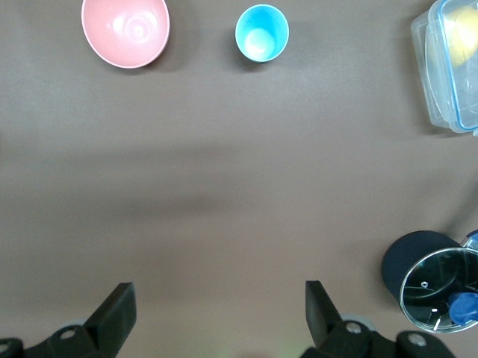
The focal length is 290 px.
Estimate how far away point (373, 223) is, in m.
0.57
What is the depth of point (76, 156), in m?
0.55
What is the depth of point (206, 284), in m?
0.60
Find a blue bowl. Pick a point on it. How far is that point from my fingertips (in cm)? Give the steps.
Where the fingertips would meet: pixel (221, 285), depth ≈ 16.4 cm
Blue bowl: pixel (263, 26), depth ≈ 47.1 cm
Forward = object depth - fingertip depth = 47.1 - 16.4 = 30.7 cm
Right of the fingertips ≈ 4.7 cm
Down from the fingertips ≈ -31.2 cm
Total distance = √(forward² + right² + down²) = √(30.7² + 4.7² + (-31.2)²) = 44.0 cm
